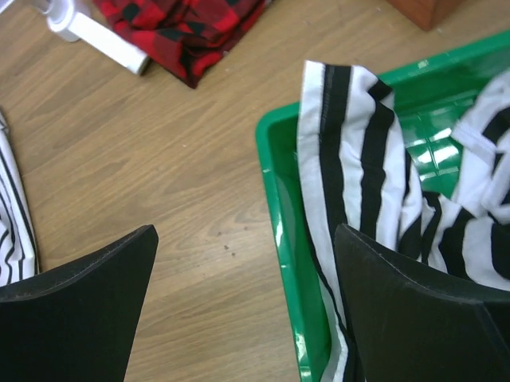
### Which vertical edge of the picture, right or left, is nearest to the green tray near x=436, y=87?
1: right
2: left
1: right

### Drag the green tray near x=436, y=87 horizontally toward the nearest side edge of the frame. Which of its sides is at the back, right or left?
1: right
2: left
2: left

